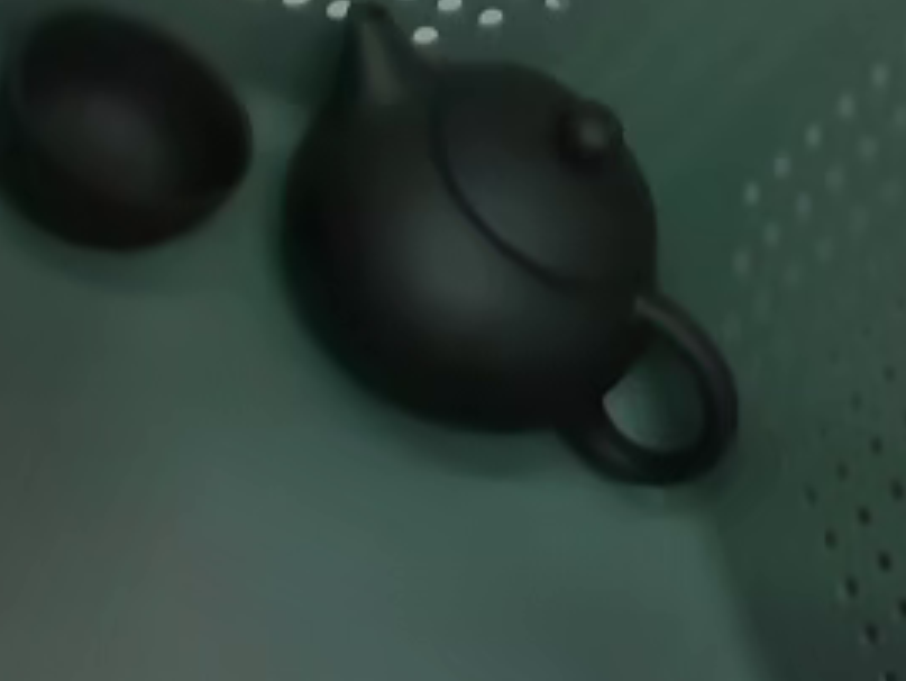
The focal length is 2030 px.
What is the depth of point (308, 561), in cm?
36.6
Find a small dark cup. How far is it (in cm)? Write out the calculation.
Pixel: (116, 123)
Edges: (6, 75), (222, 198)
Apparent span = sqrt((222 - 6)^2 + (198 - 75)^2) = 249 px
Actual span ≈ 4.4 cm
Depth = focal length * actual span / apparent span = 2030 * 4.4 / 249 = 35.9 cm
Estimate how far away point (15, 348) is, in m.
0.36
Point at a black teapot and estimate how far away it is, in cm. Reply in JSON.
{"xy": [493, 247], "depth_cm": 38.2}
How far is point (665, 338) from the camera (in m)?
0.41
